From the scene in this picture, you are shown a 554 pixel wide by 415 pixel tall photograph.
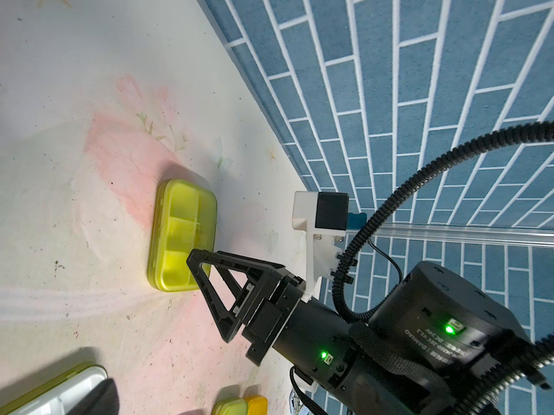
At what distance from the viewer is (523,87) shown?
373mm

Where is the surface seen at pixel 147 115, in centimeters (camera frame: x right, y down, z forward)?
(-11.3, -7.4, 21.7)

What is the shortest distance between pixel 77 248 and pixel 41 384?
0.09 m

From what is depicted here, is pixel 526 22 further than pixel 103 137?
Yes

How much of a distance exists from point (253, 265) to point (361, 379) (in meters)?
0.12

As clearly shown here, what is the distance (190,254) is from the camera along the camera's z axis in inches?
8.72

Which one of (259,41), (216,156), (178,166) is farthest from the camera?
(259,41)

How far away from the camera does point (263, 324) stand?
0.561 feet

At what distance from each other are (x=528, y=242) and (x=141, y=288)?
2.892 ft

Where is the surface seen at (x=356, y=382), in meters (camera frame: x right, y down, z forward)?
(0.027, 0.058, 0.091)

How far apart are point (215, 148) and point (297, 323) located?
207 mm

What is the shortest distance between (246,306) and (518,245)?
826 millimetres

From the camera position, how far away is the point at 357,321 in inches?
6.96

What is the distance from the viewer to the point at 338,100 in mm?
423

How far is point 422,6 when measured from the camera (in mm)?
303

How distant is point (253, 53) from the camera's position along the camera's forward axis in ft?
1.21

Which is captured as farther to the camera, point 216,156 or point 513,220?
point 513,220

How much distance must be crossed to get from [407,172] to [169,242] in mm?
505

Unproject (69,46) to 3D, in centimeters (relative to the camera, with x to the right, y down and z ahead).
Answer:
(-13.7, -10.0, 16.1)

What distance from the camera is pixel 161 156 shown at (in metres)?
0.23

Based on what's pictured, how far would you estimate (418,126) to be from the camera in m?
0.45

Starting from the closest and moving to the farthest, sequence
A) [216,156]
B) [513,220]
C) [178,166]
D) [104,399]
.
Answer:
[104,399] < [178,166] < [216,156] < [513,220]
